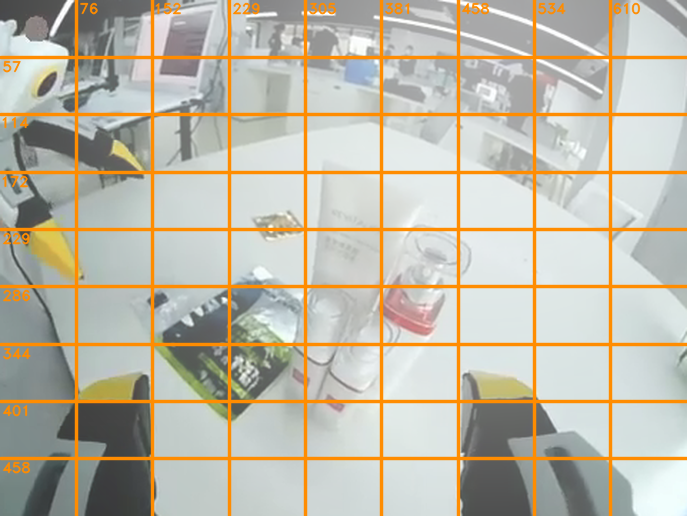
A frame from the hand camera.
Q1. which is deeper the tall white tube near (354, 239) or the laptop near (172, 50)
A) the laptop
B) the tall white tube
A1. A)

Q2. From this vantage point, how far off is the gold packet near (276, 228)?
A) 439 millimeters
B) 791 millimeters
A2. A)

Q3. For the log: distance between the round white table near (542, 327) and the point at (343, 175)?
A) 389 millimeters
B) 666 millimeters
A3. A)

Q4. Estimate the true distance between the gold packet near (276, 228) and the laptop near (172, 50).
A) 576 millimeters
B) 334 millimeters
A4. A)

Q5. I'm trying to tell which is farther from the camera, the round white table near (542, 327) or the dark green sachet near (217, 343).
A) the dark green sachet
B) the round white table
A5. B)

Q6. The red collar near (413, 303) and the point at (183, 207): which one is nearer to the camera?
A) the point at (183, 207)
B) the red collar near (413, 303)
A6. B)

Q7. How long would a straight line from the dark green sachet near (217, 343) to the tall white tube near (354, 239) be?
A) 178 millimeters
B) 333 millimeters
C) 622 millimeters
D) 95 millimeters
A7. A)

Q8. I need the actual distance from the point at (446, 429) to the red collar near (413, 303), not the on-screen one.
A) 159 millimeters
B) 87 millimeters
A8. A)

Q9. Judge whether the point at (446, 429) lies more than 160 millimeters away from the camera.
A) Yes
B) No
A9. A)

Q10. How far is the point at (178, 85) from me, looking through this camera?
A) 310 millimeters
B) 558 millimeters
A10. B)

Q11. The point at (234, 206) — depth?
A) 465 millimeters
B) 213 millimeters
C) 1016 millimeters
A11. A)

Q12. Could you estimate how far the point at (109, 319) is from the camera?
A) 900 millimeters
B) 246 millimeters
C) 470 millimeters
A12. B)

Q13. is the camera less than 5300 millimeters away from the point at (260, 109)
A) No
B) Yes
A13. B)

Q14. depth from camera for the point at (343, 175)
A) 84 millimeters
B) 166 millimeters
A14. B)

